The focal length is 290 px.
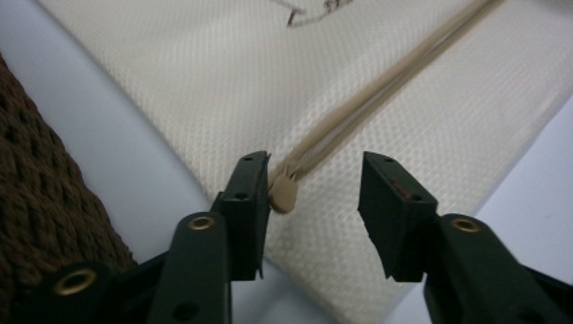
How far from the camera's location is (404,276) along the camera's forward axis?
0.253ft

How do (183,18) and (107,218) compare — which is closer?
(107,218)

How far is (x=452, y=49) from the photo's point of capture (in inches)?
7.85

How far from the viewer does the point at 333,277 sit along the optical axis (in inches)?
5.17

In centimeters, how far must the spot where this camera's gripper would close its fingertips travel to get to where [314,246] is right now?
3.7

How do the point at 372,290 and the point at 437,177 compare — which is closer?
the point at 372,290

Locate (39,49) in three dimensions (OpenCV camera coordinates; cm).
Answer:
(-17.7, -8.1, 20.8)

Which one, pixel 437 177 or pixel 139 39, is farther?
pixel 139 39

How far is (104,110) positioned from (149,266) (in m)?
0.16

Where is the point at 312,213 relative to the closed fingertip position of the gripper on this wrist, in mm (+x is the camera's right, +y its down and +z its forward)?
(2, 16, 20)

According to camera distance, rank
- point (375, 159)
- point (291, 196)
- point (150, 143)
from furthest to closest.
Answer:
1. point (150, 143)
2. point (291, 196)
3. point (375, 159)

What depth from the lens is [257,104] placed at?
176 mm

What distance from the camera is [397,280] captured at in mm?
78

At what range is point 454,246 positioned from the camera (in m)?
0.06

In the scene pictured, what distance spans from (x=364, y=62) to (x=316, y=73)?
0.03 m

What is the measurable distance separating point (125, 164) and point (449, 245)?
163 millimetres

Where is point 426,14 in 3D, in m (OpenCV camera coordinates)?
(0.097, -0.103, 0.202)

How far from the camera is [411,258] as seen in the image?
0.248 ft

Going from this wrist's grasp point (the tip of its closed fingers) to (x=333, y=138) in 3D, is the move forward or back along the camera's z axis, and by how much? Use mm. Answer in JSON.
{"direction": "forward", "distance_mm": 47}

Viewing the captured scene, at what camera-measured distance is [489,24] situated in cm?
21.2

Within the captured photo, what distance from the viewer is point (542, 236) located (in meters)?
0.15

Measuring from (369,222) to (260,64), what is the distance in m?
0.14

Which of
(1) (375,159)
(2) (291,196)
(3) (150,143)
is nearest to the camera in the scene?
(1) (375,159)

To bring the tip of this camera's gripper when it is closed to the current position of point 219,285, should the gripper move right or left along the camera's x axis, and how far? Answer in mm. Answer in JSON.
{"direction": "left", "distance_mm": 21}

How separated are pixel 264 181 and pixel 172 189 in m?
0.08

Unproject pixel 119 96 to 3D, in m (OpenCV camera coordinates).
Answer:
(-0.107, -0.042, 0.187)

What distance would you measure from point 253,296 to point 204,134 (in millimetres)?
94
